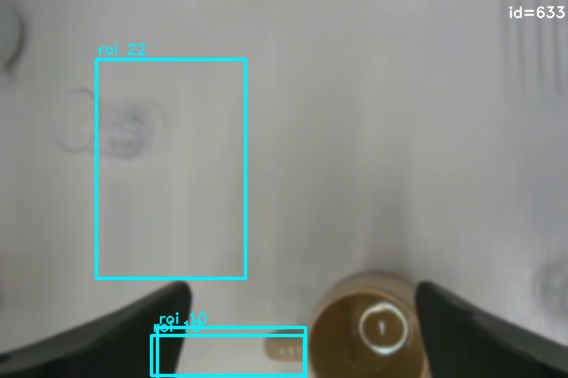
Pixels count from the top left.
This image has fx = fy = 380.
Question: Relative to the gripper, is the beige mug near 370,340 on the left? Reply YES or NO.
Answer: NO

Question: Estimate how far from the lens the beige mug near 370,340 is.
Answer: about 0.33 m

